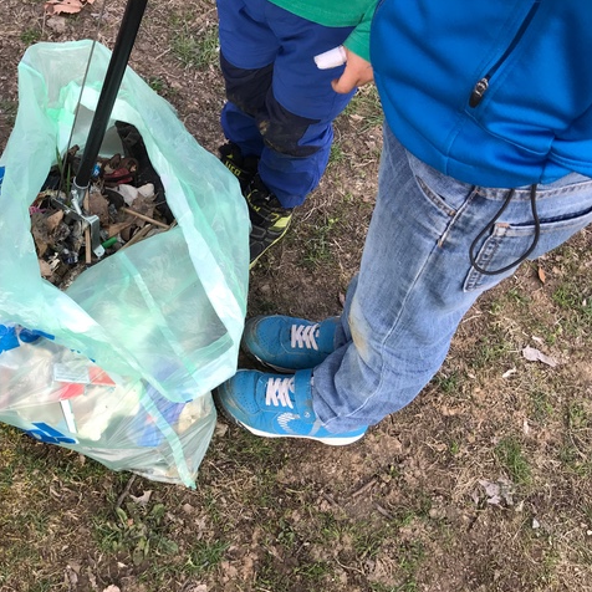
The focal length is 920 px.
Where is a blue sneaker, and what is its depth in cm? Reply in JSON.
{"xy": [277, 407], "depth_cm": 117.5}
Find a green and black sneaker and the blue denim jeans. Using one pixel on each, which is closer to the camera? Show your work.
Green and black sneaker: at (264, 219), depth ~ 131.2 cm
Blue denim jeans: at (434, 276), depth ~ 86.3 cm
Depths: 86.3 < 131.2
Answer: blue denim jeans
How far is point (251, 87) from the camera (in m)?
1.154
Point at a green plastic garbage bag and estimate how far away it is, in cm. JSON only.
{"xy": [113, 314], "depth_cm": 101.3}
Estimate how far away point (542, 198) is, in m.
0.781
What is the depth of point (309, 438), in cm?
122.1
